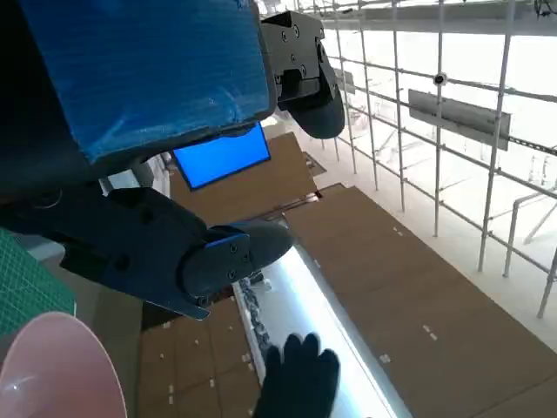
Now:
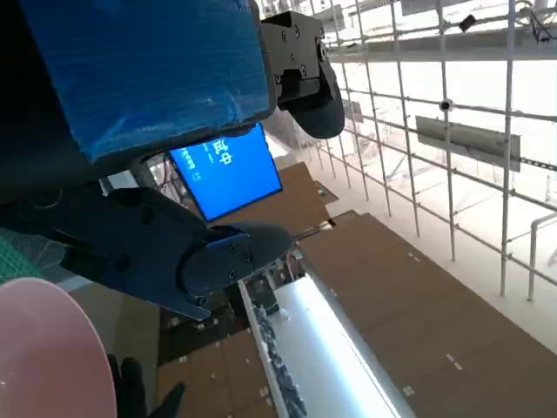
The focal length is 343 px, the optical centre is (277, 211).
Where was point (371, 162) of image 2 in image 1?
[360, 135]
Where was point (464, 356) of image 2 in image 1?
[437, 326]
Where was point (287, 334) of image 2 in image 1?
[270, 303]
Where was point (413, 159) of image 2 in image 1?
[403, 134]
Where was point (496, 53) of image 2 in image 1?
[495, 26]
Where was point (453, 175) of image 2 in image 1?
[442, 151]
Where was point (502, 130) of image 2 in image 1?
[494, 107]
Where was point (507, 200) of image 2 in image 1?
[493, 179]
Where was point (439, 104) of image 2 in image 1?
[433, 77]
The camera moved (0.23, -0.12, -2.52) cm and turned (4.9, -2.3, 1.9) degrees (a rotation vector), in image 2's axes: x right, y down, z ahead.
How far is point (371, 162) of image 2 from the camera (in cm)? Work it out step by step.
In image 1: (360, 135)
Lens distortion: small
With the camera's turn undone = (360, 135) rotated by (-4.9, 2.3, -1.9) degrees = (371, 162)
Disparity in x = 371 - 371 = 0 px, too small to triangulate
Estimated depth ≈ 466.2 cm
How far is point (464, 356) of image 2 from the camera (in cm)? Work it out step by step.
In image 1: (437, 326)
Lens distortion: small
With the camera's turn undone = (437, 326) rotated by (-4.9, 2.3, -1.9) degrees = (464, 356)
Disparity in x = 464 - 464 = 0 px, too small to triangulate
Estimated depth ≈ 231.6 cm
